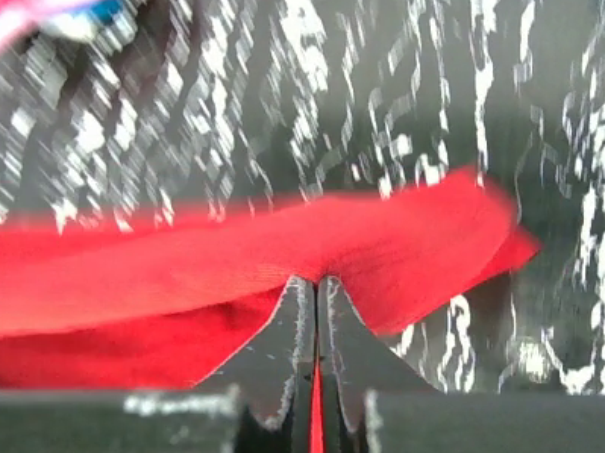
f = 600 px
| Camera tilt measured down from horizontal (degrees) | 64 deg |
